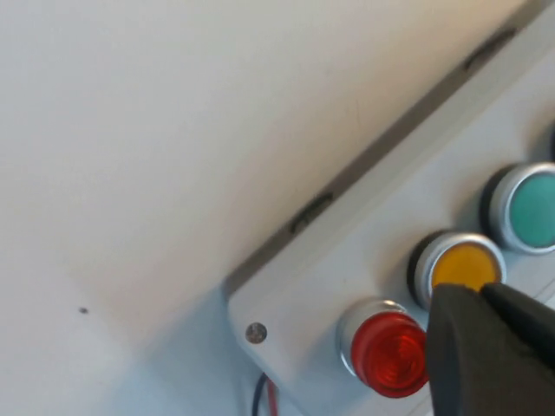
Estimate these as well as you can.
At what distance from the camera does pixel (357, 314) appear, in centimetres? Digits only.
18
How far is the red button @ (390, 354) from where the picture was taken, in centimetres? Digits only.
16
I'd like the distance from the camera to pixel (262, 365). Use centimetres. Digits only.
18
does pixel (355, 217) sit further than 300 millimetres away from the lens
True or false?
False.
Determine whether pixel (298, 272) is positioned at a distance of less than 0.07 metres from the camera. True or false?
False.
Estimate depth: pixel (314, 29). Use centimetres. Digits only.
24
